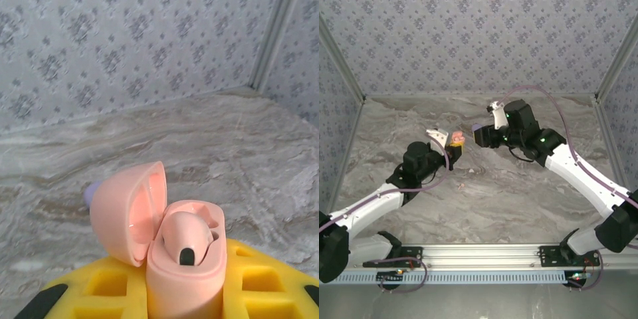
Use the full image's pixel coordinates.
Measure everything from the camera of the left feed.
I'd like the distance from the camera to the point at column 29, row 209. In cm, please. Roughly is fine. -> Around 36 centimetres.
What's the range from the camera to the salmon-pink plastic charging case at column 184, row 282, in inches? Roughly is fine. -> Maybe 2 inches.
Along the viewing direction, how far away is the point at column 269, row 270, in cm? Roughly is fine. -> Maybe 7 centimetres.
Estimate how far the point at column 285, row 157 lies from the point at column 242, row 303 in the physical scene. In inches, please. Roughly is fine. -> Just about 20 inches.
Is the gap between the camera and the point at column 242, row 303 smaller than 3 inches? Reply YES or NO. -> YES.
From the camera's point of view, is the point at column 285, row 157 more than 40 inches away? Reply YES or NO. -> NO.
